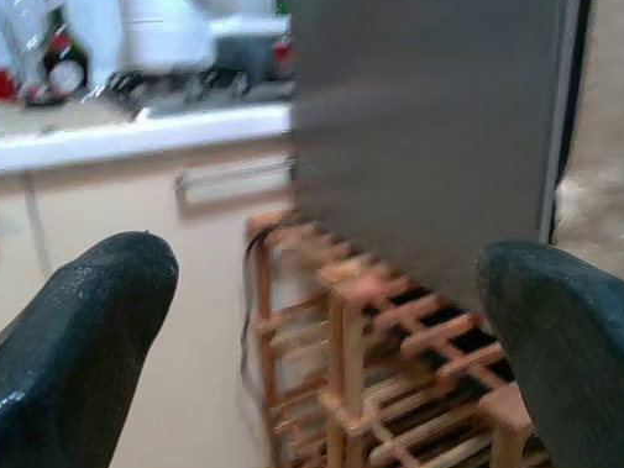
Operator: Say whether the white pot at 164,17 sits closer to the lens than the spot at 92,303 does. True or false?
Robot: False.
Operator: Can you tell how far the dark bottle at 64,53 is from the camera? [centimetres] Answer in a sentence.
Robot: From the viewpoint of this photo, the dark bottle at 64,53 is 92.2 cm away.
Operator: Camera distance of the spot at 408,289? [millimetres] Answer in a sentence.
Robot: The depth of the spot at 408,289 is 571 mm.
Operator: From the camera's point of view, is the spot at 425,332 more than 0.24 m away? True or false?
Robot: True.
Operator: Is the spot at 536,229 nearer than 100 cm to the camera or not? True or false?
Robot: True.
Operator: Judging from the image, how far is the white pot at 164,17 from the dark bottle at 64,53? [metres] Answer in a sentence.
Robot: The actual distance between the white pot at 164,17 and the dark bottle at 64,53 is close to 0.215 m.
